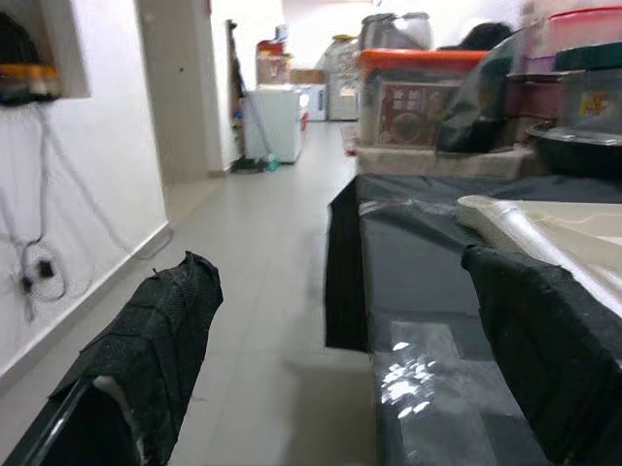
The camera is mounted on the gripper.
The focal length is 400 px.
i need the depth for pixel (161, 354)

The depth is 7.0 cm.

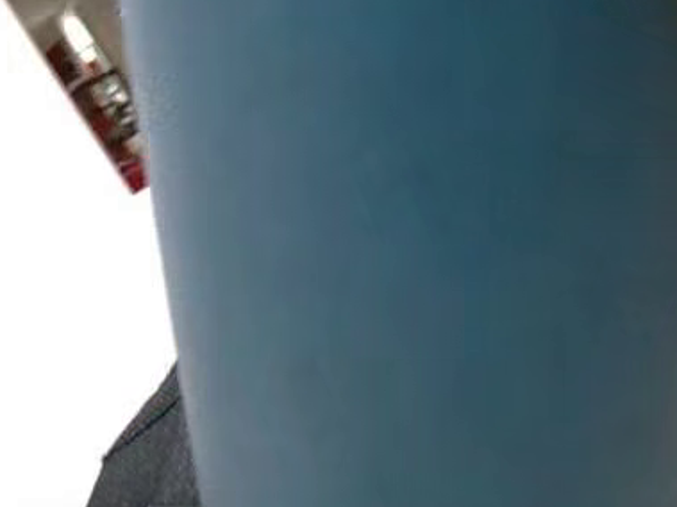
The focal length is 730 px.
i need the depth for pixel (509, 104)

The depth is 4.2 cm.

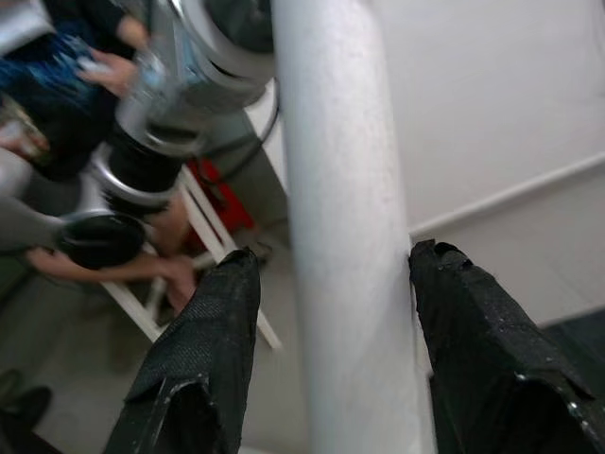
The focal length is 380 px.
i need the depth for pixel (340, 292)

The depth is 9.4 cm.

